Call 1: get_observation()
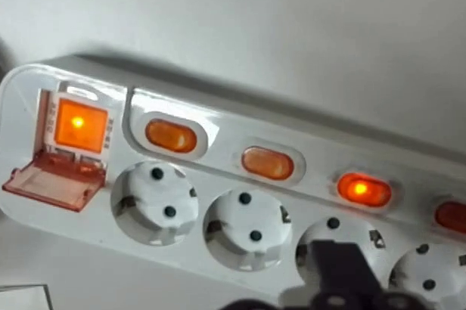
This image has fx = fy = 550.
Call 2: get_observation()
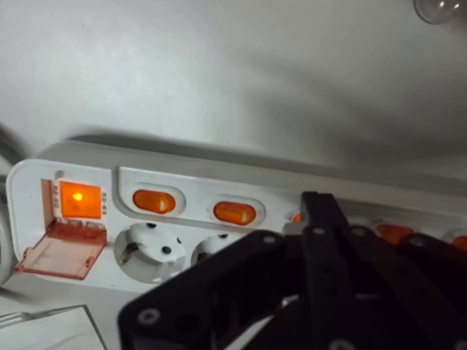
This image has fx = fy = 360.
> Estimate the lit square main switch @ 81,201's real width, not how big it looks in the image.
2.3 cm
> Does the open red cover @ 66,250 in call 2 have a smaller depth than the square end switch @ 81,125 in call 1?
yep
